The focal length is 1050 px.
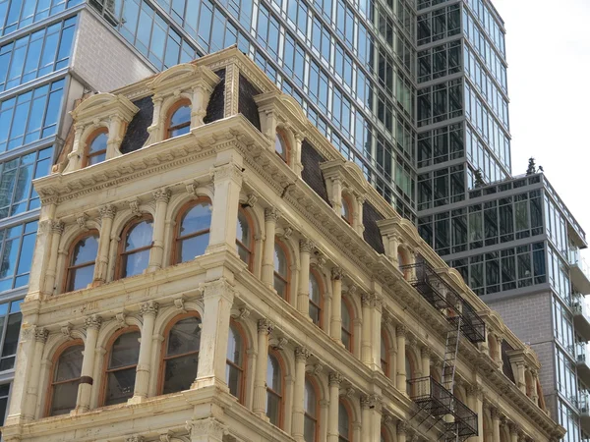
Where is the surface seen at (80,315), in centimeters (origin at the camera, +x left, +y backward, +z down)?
(746, -3653, 329)

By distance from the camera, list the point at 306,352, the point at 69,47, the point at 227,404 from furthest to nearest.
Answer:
the point at 69,47 > the point at 306,352 > the point at 227,404

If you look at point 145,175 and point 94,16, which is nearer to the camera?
point 145,175

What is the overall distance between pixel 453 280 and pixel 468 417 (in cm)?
878

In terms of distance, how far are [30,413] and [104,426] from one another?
11.7 feet

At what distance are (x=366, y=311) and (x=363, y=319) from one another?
0.39m

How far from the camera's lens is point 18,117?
4656 cm

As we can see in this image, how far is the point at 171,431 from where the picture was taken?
32375 mm

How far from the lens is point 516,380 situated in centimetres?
5897

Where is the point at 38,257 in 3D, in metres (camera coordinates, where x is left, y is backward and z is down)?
(9.43, -38.75, 1.36)

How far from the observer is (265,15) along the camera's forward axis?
66.5m

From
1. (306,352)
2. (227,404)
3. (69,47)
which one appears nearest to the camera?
(227,404)

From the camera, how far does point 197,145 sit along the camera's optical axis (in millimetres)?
36375

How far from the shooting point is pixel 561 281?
75.5 meters

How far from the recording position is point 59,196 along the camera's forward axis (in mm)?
39594

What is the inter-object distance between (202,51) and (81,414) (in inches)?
1110

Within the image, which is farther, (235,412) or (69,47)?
(69,47)

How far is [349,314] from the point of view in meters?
43.3

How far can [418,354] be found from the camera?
47.9m

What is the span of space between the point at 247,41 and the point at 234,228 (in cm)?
3041

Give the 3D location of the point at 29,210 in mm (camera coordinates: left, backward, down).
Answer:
(10913, -43188, -424)

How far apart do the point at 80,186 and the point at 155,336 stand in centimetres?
769
